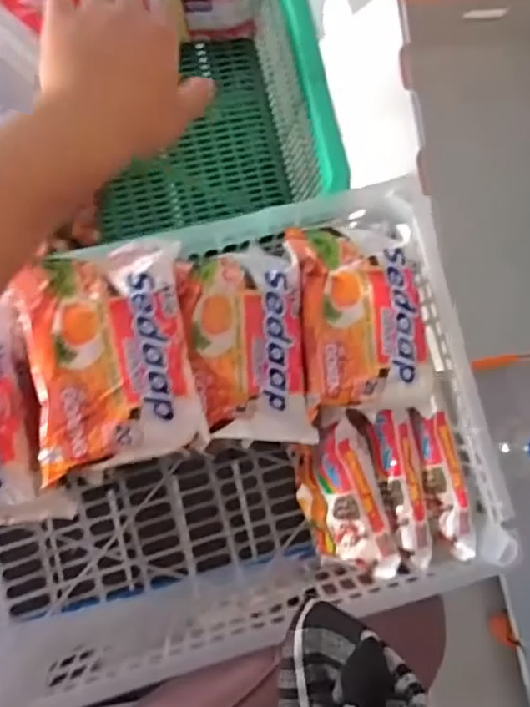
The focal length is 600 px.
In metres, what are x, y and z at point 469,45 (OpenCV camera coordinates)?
(0.300, -0.449, 0.876)

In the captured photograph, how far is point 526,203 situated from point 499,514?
644mm

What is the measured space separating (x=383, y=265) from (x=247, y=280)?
104 mm

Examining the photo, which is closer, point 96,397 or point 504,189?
point 96,397

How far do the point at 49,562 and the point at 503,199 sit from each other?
0.82 meters

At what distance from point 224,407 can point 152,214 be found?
9.41 inches

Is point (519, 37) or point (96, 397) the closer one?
point (96, 397)

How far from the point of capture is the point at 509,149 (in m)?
0.93

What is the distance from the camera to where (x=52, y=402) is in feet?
1.32

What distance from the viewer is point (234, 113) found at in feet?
2.02

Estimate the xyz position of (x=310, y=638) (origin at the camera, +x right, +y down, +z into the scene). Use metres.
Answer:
(0.026, 0.158, 0.324)

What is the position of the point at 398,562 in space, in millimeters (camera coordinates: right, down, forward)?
(110, 171, 478)

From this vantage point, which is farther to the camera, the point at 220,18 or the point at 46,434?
the point at 220,18

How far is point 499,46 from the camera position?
34.39 inches

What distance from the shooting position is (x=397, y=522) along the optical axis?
0.48m

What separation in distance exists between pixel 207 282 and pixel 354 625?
25.5cm

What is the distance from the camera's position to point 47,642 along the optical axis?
0.50 meters

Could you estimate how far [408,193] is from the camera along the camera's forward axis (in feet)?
1.47

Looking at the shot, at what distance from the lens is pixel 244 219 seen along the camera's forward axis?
477 millimetres

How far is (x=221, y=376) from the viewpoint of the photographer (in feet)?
1.47

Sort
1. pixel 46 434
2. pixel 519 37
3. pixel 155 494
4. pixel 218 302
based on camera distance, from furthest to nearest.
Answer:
1. pixel 519 37
2. pixel 155 494
3. pixel 218 302
4. pixel 46 434

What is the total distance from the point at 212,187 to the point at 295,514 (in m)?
0.33

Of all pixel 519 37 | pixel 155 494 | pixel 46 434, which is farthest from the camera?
pixel 519 37
